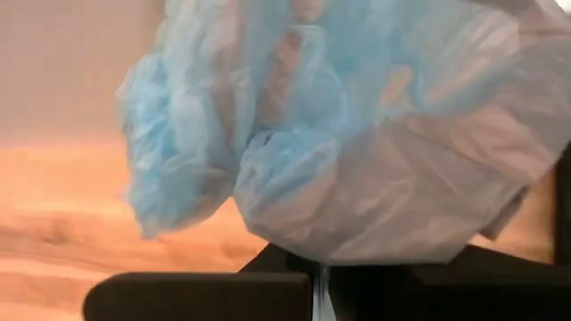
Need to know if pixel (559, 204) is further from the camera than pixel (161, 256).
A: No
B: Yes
A
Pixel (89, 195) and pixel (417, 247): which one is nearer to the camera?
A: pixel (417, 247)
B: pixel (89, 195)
A
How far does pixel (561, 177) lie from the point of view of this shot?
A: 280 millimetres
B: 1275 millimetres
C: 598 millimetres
A
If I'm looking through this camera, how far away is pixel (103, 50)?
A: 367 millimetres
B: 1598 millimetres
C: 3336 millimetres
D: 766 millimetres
A
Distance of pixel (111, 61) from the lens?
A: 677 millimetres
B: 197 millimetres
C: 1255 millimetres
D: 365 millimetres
D
